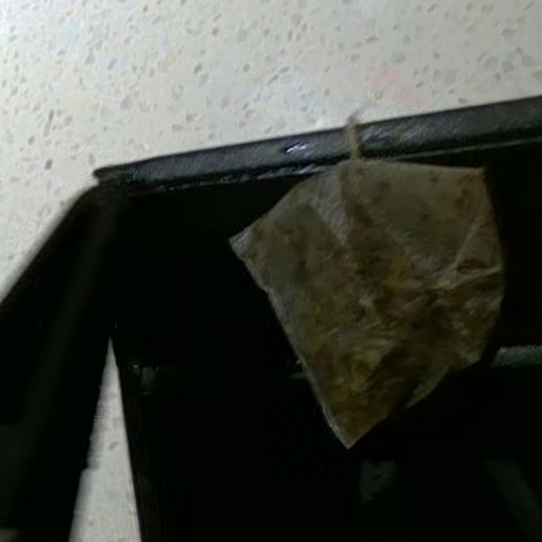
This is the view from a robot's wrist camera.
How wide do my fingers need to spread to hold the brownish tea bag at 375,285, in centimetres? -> roughly 4 cm
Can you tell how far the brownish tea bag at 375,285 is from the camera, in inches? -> roughly 4 in
